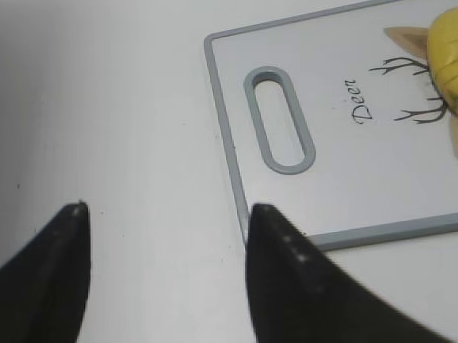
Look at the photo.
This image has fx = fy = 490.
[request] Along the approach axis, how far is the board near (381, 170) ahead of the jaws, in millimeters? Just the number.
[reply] 213
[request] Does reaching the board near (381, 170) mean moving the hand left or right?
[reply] right
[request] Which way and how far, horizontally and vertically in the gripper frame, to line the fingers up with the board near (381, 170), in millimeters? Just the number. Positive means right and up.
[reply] (154, -90)
